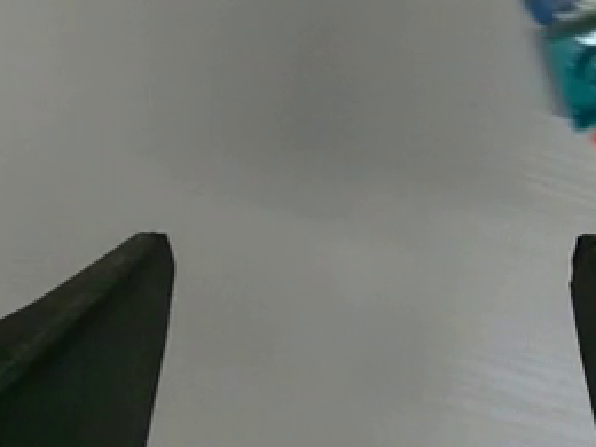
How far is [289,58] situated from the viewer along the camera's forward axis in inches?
12.56

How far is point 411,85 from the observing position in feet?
1.031

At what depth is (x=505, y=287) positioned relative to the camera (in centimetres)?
33.1

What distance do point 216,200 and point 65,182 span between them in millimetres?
58

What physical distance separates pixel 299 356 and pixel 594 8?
6.68 inches

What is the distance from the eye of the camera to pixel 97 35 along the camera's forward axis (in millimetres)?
329

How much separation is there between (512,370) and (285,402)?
0.290 ft

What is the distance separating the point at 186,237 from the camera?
347 millimetres

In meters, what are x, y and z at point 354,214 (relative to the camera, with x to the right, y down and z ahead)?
(0.021, -0.004, 0.333)

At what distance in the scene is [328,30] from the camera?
1.029 ft

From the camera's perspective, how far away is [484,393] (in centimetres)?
34.6

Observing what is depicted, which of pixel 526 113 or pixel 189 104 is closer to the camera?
pixel 526 113

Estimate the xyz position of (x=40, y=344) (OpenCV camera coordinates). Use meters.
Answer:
(-0.027, 0.013, 0.101)

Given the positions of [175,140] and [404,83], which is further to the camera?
[175,140]

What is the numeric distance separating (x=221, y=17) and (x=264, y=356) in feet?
0.427

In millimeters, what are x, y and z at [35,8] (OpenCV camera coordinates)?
(-95, -78, 331)

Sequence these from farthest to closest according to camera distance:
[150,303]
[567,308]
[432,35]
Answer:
[567,308] > [432,35] > [150,303]

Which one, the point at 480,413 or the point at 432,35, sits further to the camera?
the point at 480,413

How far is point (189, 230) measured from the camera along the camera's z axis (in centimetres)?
34.6

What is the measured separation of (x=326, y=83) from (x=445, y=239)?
71mm

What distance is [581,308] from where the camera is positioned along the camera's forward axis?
0.143 m

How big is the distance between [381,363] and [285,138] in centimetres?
9.4

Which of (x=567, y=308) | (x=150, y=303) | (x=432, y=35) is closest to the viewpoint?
(x=150, y=303)
